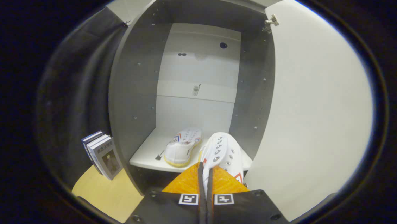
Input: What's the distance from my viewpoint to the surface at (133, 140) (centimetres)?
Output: That's 27.9cm.
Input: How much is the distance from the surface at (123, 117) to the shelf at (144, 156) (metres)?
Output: I'd say 0.132m.
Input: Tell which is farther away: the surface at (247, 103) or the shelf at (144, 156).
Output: The surface at (247, 103) sits farther back.
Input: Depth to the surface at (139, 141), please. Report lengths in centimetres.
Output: I'd say 31.9cm.
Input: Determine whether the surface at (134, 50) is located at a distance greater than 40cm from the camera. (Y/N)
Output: N.
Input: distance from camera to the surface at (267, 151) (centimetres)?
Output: That's 22.8cm.
